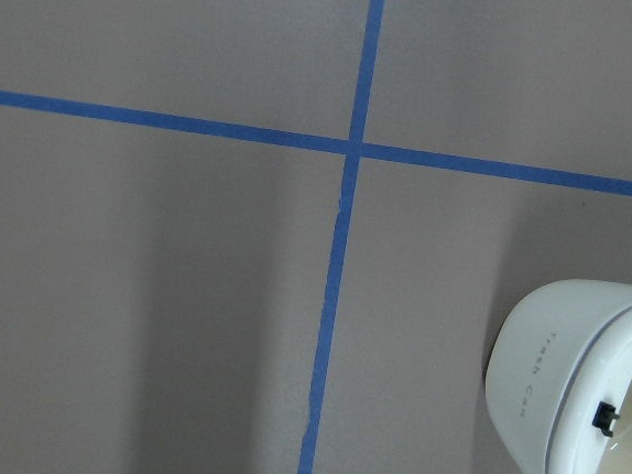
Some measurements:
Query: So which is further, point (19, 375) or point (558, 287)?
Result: point (19, 375)
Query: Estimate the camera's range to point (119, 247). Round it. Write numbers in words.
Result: thirty-seven centimetres
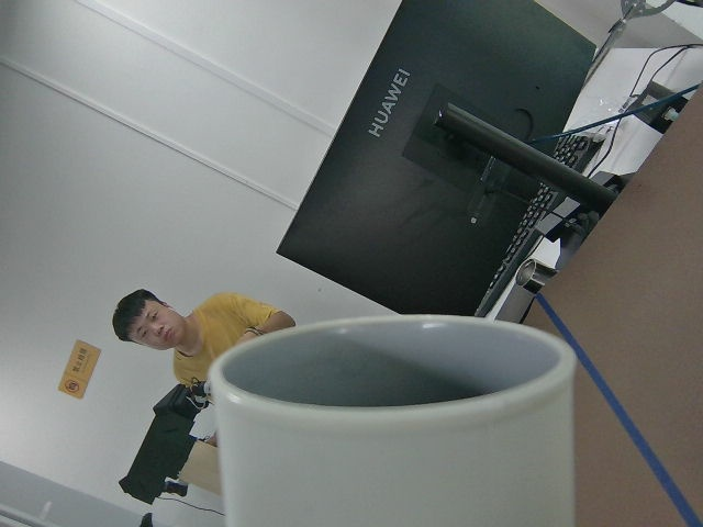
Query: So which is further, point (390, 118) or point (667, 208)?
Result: point (390, 118)
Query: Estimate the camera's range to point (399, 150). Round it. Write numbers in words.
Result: seventy-four centimetres
